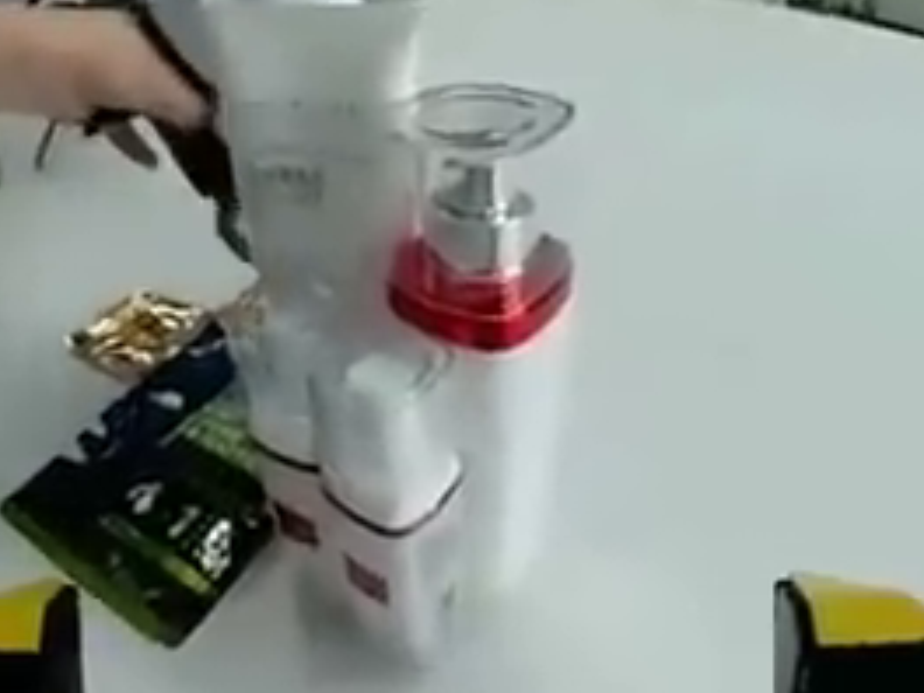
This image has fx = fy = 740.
The small white bottle at (386, 456) has a depth from the camera of 0.158 m.
The physical width of the small white bottle at (386, 456) comes out to 0.033 m.
